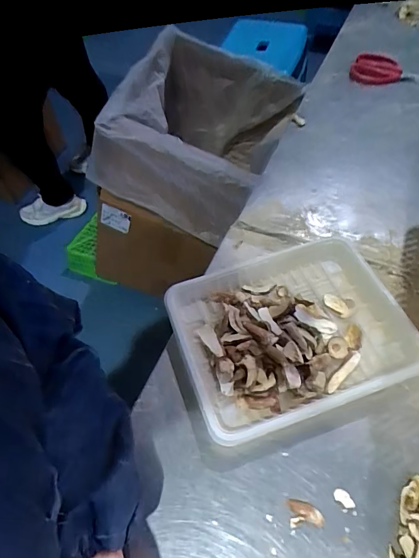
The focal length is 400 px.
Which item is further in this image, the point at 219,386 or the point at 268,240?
the point at 268,240

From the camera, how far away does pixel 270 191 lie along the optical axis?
0.608 metres

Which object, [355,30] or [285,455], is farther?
[355,30]

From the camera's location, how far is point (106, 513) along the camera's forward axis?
0.315 meters

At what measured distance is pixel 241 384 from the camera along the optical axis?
0.440m

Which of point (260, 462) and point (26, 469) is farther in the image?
point (260, 462)

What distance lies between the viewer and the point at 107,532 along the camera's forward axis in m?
0.310

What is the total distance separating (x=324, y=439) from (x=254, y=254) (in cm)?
24.6

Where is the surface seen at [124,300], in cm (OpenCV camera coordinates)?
(-30.7, 7.6, 143.9)

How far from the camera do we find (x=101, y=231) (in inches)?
50.90

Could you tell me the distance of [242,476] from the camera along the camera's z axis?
1.327ft

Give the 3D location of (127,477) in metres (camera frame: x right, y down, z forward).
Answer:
(-0.072, 0.173, 0.346)

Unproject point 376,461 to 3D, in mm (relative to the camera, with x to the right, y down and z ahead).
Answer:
(172, 188, 408)

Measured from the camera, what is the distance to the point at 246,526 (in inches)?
14.96

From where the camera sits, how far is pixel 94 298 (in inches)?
59.25

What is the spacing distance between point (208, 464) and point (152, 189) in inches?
28.15

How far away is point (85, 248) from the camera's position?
143.4 cm

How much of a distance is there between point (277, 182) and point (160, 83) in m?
0.698

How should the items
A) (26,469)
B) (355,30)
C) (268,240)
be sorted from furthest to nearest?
(355,30)
(268,240)
(26,469)

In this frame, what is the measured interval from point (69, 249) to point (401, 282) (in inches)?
48.40

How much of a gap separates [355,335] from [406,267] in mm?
133

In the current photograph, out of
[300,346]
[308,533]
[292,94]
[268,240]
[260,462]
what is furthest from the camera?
[292,94]

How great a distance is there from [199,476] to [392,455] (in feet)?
0.662
